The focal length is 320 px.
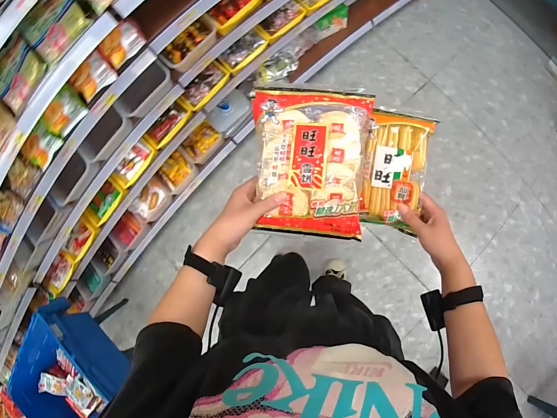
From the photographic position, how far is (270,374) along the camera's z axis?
0.927ft

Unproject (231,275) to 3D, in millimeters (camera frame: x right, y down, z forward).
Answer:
(-80, 110, 534)

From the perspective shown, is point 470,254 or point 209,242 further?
point 470,254

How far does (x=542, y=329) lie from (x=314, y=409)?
1.726m

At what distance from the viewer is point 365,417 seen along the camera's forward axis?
0.243 metres

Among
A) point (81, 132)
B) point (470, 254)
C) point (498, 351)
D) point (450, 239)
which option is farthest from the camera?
point (470, 254)

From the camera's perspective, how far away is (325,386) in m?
0.276

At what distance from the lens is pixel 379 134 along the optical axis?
513 millimetres

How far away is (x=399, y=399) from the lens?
10.26 inches

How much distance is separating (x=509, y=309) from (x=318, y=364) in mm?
1485

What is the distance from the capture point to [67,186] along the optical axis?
869 millimetres

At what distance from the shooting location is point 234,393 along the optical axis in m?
0.264

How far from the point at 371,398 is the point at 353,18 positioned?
1.596 metres

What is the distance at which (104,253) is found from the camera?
4.466 ft

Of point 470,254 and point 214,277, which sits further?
point 470,254

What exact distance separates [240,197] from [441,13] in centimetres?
166.8

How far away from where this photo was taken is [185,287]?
0.441 m

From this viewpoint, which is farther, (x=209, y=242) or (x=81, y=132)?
(x=81, y=132)

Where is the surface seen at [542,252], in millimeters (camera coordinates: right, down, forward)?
(1328, 219, 1227)

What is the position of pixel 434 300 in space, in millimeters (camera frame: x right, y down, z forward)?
(253, 151, 469)

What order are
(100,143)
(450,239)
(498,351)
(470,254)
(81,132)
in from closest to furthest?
(498,351)
(450,239)
(81,132)
(100,143)
(470,254)

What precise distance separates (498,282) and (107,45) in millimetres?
1748

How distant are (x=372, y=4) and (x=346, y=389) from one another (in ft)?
5.557
